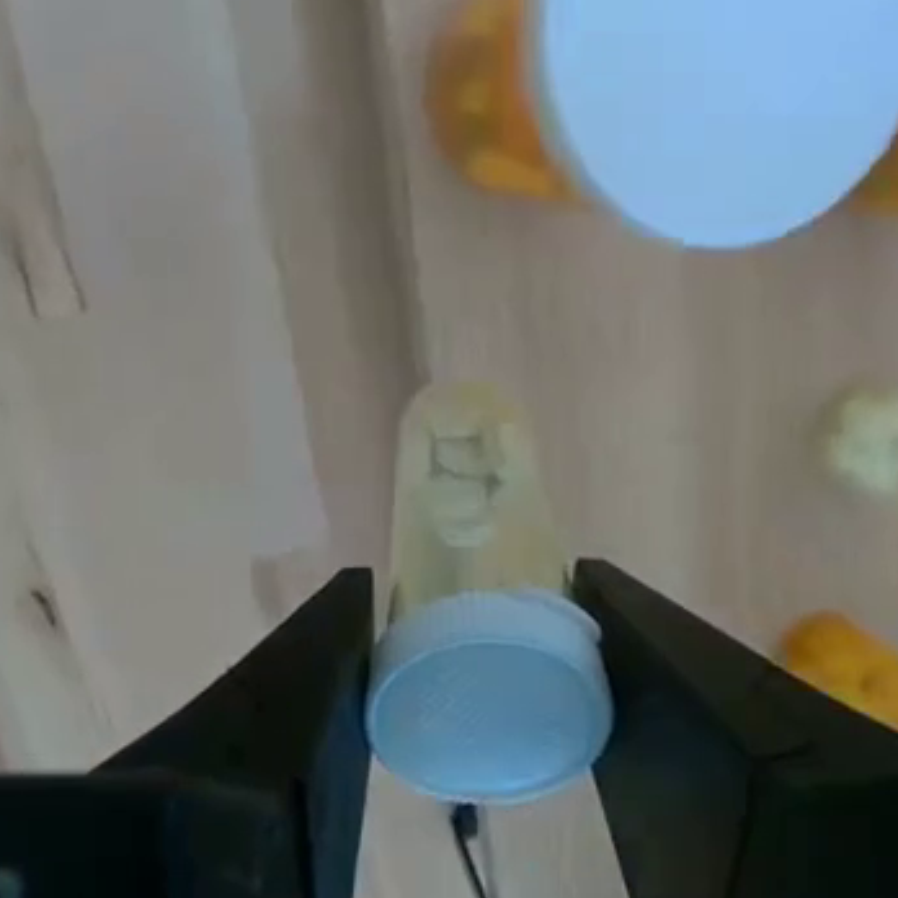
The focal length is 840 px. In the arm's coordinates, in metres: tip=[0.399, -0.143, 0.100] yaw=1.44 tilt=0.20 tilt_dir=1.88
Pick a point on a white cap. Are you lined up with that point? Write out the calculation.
White cap: pixel (488, 700)
Spot straight below the gripper: (466, 601)
Offset right in the image ≈ -0.005 m, after correcting for the viewing angle (in raw pixels, the point is right of the landing spot)
Offset up in the image ≈ 0.001 m
Image right, in the arm's axes = (cos(yaw), sin(yaw)) = (cos(1.44), sin(1.44)) = (0.130, 0.991)
Image up, in the arm's axes = (-sin(yaw), cos(yaw)) = (-0.991, 0.130)
Move = offset right × image right + offset up × image up = -0.005 × (0.130, 0.991) + 0.001 × (-0.991, 0.130) = (-0.002, -0.005) m
Goal = tip + move = (0.399, -0.143) + (-0.002, -0.005) = (0.397, -0.148) m
Length of the move = √((-0.002)² + (-0.005)²) = 0.005 m
Lined up (within 0.02 m)? 0.005 < 0.02, so yes
